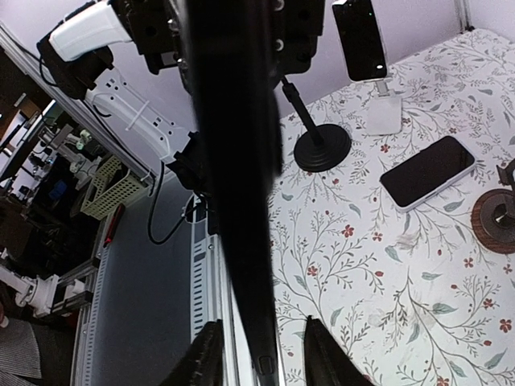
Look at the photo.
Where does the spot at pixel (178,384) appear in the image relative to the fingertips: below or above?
Below
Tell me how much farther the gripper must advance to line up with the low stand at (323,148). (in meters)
About 0.409 metres
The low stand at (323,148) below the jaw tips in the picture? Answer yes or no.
No
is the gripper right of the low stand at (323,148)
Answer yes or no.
No
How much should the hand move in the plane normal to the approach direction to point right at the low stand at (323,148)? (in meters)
Right by 0.118 metres, then down by 0.048 metres
